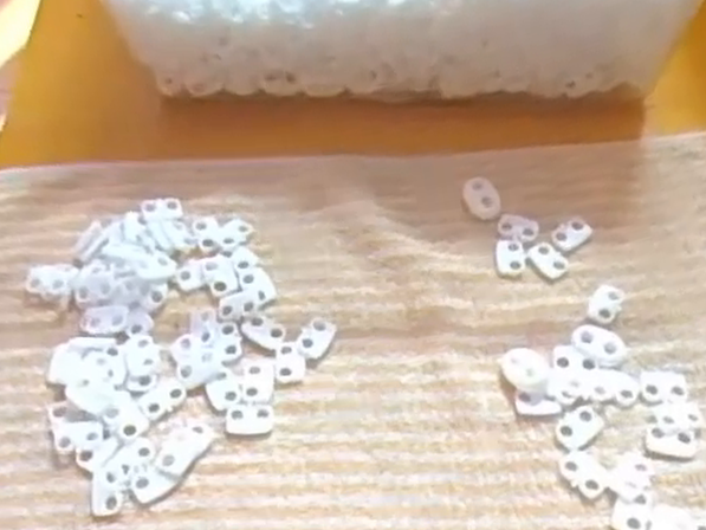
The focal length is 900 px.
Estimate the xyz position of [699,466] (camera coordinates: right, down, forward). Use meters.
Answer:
(0.133, 0.077, 0.341)

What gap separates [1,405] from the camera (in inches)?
14.70

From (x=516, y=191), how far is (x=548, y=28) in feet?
0.24

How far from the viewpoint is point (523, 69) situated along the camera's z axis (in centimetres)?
42.1

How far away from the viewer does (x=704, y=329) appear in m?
0.38

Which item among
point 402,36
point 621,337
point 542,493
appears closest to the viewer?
point 542,493

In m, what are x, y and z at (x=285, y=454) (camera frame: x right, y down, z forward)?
(-0.026, 0.074, 0.352)

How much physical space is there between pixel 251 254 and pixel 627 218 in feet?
0.56

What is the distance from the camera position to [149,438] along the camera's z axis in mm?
356

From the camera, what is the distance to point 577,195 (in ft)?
1.36

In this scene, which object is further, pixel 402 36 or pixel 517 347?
pixel 402 36

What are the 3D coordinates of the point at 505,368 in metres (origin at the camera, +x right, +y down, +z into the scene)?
(0.062, 0.042, 0.364)

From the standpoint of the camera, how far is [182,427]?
358mm

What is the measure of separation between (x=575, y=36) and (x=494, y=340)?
14.4 cm

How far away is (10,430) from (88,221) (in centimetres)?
10.2

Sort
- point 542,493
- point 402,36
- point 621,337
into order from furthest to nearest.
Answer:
point 402,36 → point 621,337 → point 542,493

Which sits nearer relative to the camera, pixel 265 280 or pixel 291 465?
pixel 291 465

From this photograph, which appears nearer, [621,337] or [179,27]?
[621,337]

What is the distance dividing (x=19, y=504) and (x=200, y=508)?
0.07m

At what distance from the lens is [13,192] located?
1.408 ft

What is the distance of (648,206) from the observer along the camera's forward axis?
41.2 cm

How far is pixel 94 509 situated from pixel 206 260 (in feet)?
0.38

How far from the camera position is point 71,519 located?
13.42 inches
